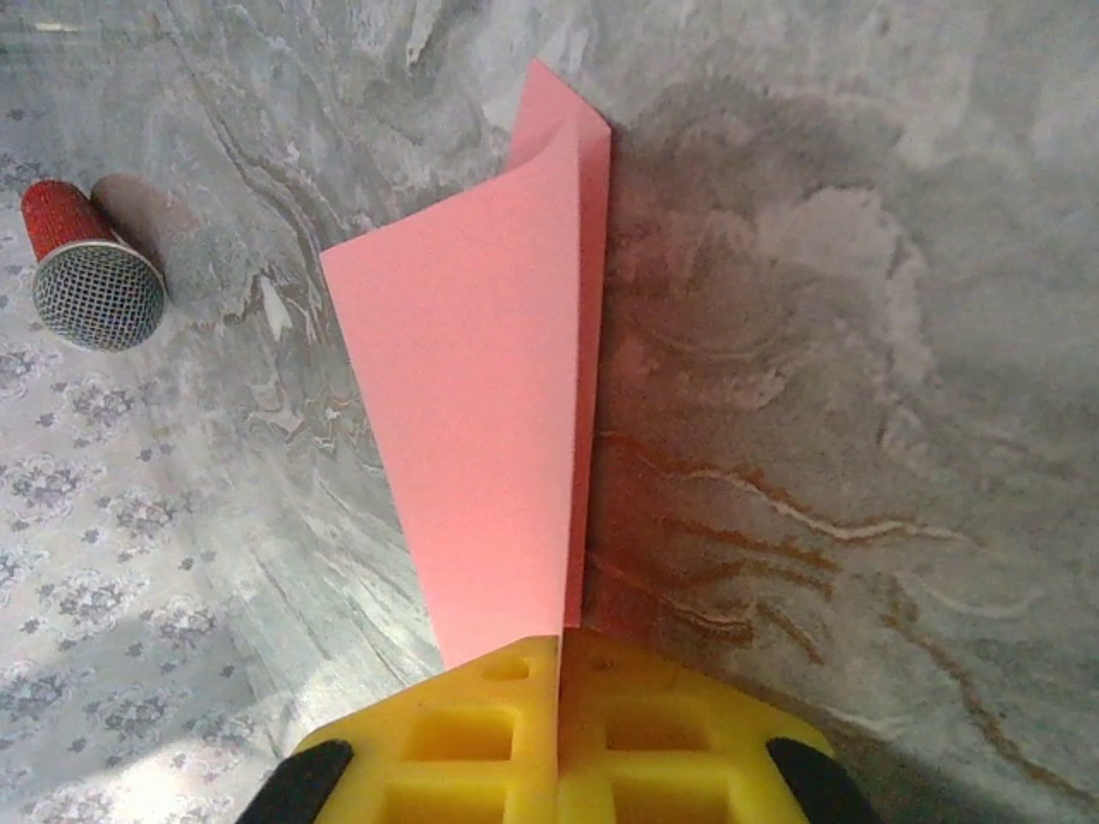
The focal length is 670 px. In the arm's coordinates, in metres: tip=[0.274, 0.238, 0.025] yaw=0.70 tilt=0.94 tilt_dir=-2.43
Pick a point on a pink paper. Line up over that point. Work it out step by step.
Pink paper: pixel (467, 301)
Spot straight below the gripper: (614, 633)
Offset right in the picture: about -0.029 m
Offset up in the picture: about 0.045 m
Picture right, in the arm's axes = (cos(yaw), sin(yaw)) = (cos(0.70), sin(0.70)) = (0.765, 0.644)
Picture up, in the arm's axes = (-sin(yaw), cos(yaw)) = (-0.644, 0.765)
Move = offset right * picture right + offset up * picture up = -0.029 * (0.765, 0.644) + 0.045 * (-0.644, 0.765) = (-0.051, 0.016) m
Goal = tip + move = (0.274, 0.238) + (-0.051, 0.016) = (0.223, 0.254) m
Length of the move = sqrt((-0.051)^2 + 0.016^2) = 0.053 m
Lined up before the move (within 0.02 m)? 0.053 >= 0.02, so no
